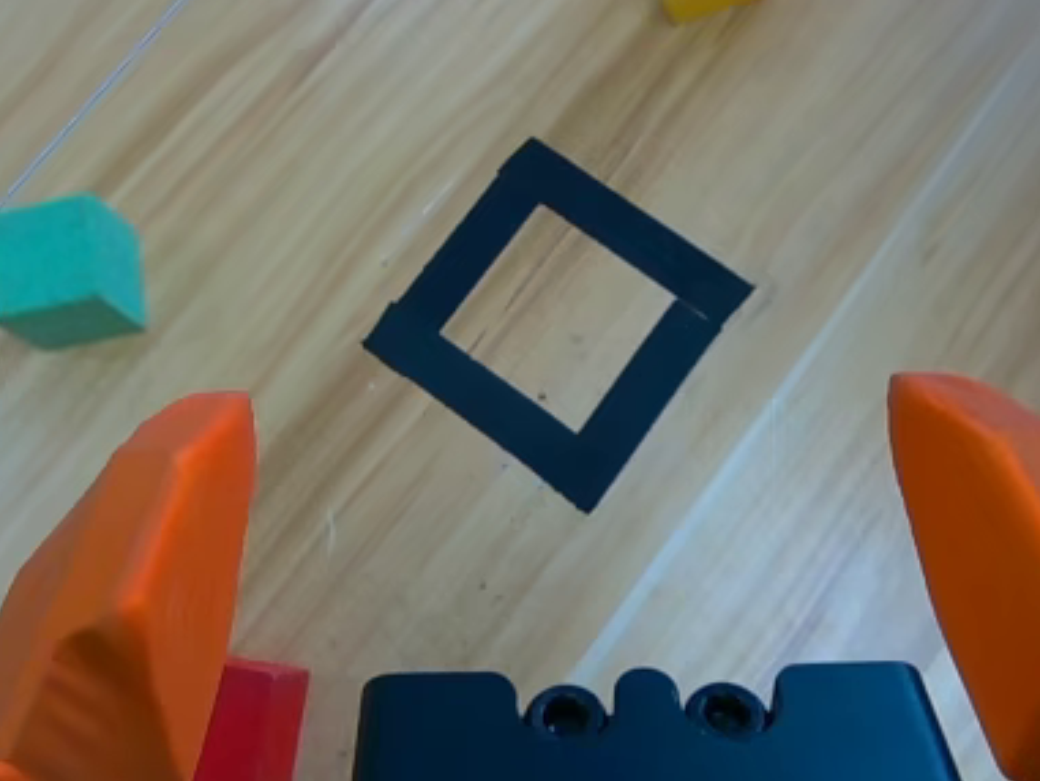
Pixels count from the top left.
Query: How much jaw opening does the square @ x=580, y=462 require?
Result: Maybe 0.10m.
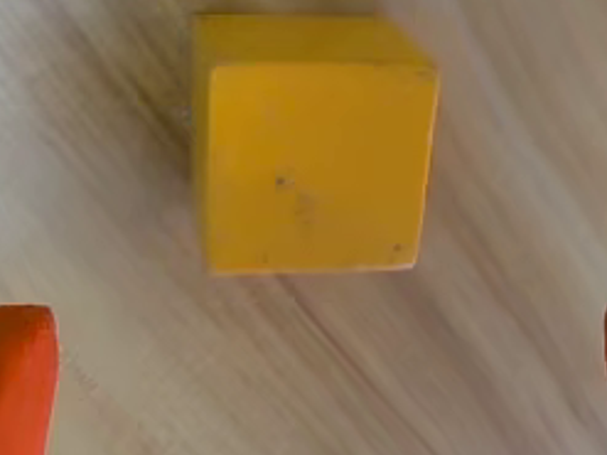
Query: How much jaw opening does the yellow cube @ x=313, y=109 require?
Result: Maybe 0.04m.
